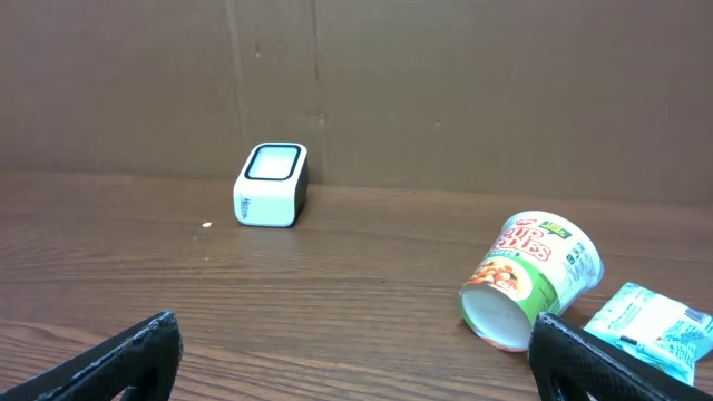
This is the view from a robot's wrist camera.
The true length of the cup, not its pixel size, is 0.129 m.
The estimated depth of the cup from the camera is 0.298 m.
